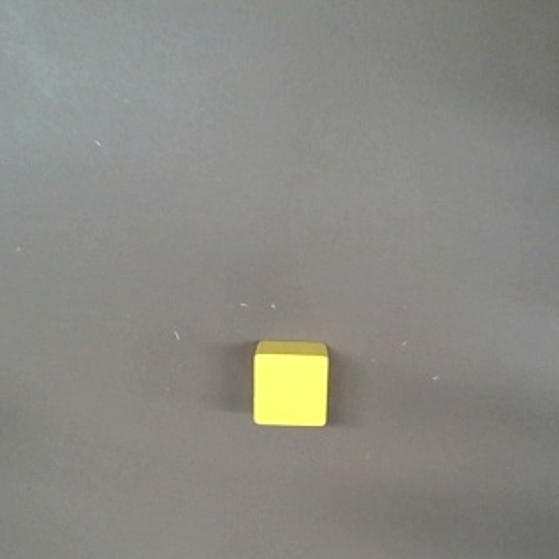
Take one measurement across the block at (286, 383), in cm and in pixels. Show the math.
Real size ≈ 5.2 cm
Opposite edges: (252, 383), (329, 383)
Size in pixels = 329 − 252 = 77 px
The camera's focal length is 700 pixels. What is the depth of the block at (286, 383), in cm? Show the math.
Depth = focal length × real size ÷ size in pixels = 700 × 5.2 ÷ 77 = 47.3 cm
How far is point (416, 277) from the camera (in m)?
0.496
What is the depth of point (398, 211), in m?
0.484
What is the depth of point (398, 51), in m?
0.458
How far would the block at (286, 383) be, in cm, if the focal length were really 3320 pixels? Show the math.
Depth = focal length × real size ÷ size in pixels = 3320 × 5.2 ÷ 77 = 224.2 cm
